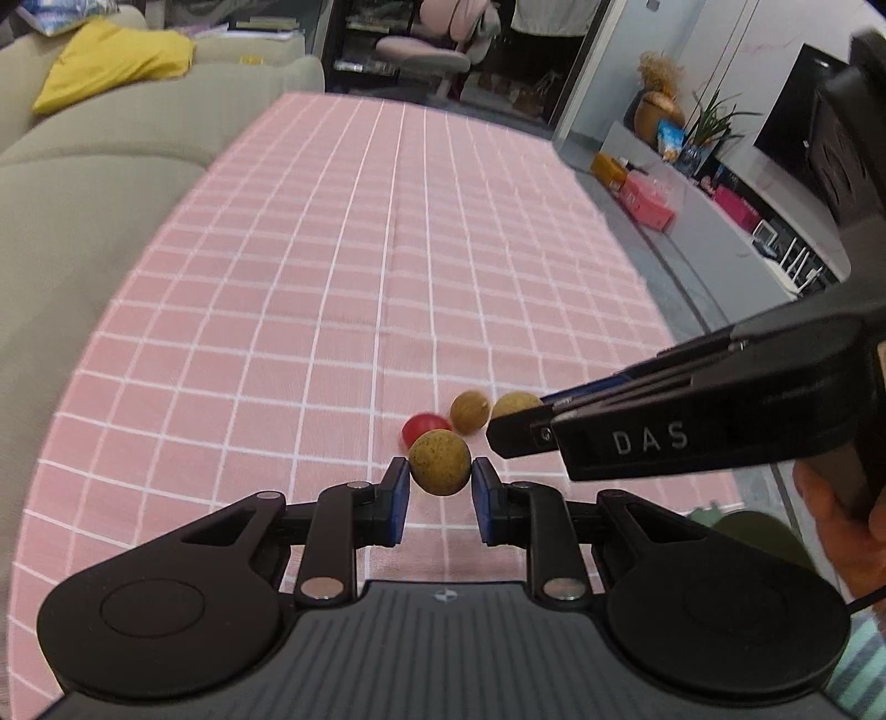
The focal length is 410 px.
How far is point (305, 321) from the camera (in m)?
0.318
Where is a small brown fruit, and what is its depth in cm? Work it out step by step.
Position in the image: (438, 456)
Endpoints: (439, 430), (439, 496)
Size in the image = 496 - 430 = 66 px
True size ~ 2.5 cm
Depth = focal length * true size / size in the image = 410 * 2.5 / 66 = 15.5 cm
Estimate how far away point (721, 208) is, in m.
1.530
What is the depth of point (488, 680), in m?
0.042
